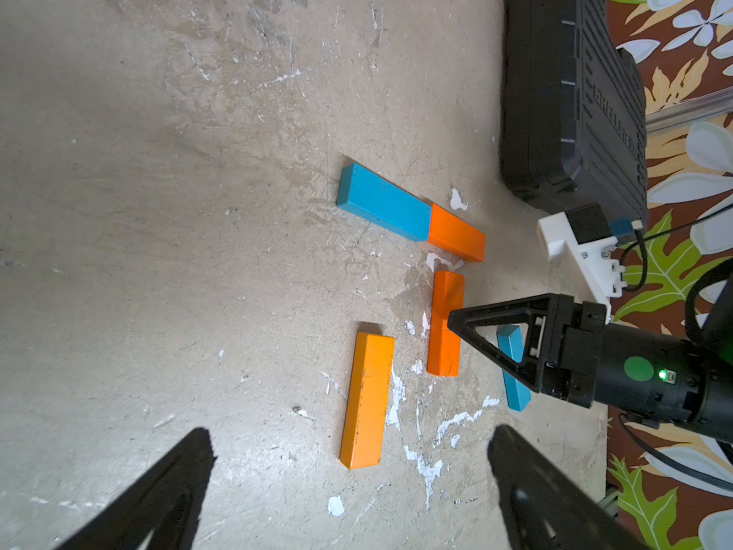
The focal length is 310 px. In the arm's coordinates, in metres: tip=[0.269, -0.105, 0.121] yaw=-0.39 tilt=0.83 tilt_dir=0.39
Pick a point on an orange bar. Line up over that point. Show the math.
Orange bar: at (456, 234)
Going straight down, the gripper lands at: (240, 374)
Error right in the image: about 0.194 m
Error up in the image: about 0.096 m
Image right, in the arm's axes = (cos(yaw), sin(yaw)) = (cos(-0.39), sin(-0.39)) = (0.925, -0.380)
Image up, in the arm's axes = (-sin(yaw), cos(yaw)) = (0.380, 0.925)
Move = error right * image right + error up * image up = 0.194 * (0.925, -0.380) + 0.096 * (0.380, 0.925) = (0.216, 0.015) m
Goal = tip + move = (0.269, -0.105) + (0.216, 0.015) = (0.485, -0.090) m
Length of the move = sqrt(0.216^2 + 0.015^2) = 0.217 m
Lined up already (within 0.02 m)? 0.217 >= 0.02, so no
